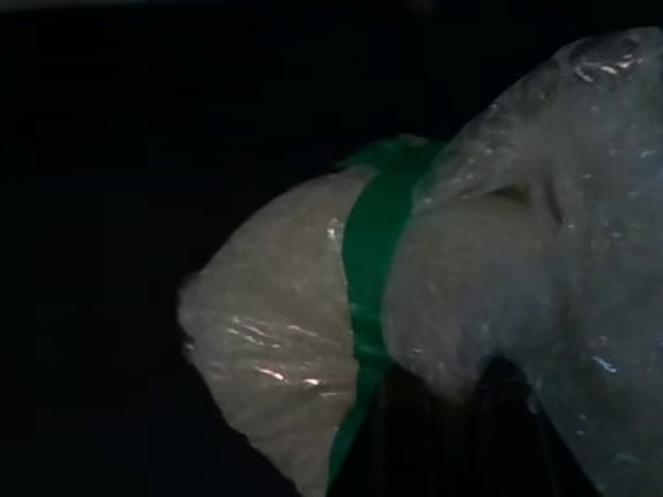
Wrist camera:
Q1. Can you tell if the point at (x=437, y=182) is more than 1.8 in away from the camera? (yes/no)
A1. Yes

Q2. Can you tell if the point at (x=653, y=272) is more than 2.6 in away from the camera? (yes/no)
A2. Yes

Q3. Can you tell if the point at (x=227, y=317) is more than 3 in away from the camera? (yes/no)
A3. Yes

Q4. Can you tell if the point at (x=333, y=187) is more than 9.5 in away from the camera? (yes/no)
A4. No

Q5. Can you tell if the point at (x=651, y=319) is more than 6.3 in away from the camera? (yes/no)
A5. No

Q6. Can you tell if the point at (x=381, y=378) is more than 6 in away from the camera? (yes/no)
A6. No

